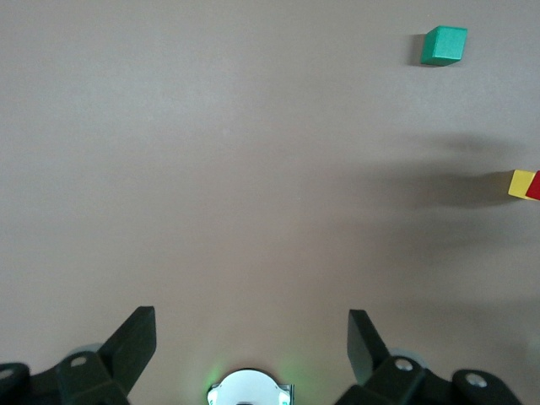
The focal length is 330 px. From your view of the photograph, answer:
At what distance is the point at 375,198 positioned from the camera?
0.649 m

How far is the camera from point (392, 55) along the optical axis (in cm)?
58.9

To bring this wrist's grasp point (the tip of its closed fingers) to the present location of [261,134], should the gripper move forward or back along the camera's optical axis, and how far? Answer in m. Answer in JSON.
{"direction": "forward", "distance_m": 0.463}

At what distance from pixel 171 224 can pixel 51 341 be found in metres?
0.410

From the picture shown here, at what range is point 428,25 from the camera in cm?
57.6

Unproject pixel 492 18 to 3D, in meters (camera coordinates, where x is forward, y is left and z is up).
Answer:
(0.571, -0.387, 0.329)

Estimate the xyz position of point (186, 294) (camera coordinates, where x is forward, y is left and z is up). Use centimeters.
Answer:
(70.7, 18.5, -19.2)

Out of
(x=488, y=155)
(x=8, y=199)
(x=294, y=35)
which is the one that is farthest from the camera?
(x=8, y=199)

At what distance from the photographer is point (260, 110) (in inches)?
24.28

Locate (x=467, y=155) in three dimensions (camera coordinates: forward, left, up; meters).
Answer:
(0.625, -0.375, 0.097)

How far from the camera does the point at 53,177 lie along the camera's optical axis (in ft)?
2.153

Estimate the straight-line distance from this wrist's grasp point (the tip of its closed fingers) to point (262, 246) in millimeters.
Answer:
514

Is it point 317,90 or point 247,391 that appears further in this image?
point 247,391

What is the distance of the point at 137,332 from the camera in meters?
0.133

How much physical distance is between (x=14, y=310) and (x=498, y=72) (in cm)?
110.6

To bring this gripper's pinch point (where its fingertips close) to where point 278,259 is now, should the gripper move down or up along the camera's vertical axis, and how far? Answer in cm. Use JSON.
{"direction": "down", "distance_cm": 4.9}

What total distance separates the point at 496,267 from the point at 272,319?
48.2cm

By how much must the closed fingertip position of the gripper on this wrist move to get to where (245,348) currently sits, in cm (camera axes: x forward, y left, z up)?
(56.9, 4.9, -25.7)

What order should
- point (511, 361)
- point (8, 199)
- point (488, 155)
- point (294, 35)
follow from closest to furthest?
1. point (294, 35)
2. point (488, 155)
3. point (8, 199)
4. point (511, 361)

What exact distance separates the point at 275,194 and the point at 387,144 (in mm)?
236

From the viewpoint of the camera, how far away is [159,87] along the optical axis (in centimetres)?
61.2

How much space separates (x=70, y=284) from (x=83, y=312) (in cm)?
7.1

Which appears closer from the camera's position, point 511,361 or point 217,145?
point 217,145

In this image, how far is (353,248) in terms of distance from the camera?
26.50 inches

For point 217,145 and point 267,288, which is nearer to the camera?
point 217,145

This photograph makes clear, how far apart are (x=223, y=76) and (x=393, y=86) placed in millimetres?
316

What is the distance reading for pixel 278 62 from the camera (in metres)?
0.597
